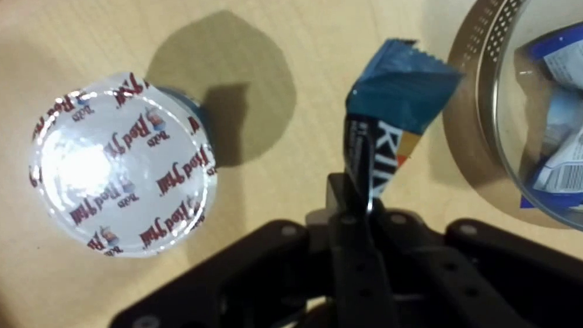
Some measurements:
Distance between the packet seen at (400, 90) and the foil-topped yoghurt seen at (126, 168) please

14.5 cm.

Width of the foil-topped yoghurt seen at (126, 168) greater than 20 cm?

No.

Hey, which is nearer the camera, the foil-topped yoghurt seen at (126, 168) or the packet seen at (400, 90)?

The packet.

